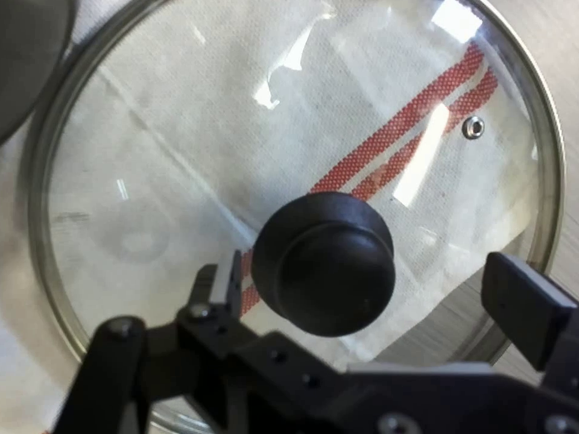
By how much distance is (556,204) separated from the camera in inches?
8.67

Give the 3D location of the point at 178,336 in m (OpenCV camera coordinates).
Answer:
(-0.028, 0.030, 0.112)

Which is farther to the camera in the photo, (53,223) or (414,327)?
(414,327)

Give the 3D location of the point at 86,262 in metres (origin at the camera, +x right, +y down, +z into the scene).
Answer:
(-0.096, 0.022, 0.207)

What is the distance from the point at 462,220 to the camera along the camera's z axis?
224mm

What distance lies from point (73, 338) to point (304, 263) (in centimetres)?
13.4

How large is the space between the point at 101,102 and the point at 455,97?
158 millimetres

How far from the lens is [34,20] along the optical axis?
13.1 cm

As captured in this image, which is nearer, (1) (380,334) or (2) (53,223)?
(2) (53,223)

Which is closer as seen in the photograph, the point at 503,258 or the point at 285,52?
the point at 503,258

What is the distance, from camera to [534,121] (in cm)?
21.3

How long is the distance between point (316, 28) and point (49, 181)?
0.135 meters

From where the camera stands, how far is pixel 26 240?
0.201m

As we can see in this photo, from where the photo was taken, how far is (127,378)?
0.090 meters

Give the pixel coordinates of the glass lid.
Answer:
[161,150]

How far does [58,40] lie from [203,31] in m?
0.056

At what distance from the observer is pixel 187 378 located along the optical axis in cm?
11.4

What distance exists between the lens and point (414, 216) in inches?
8.66
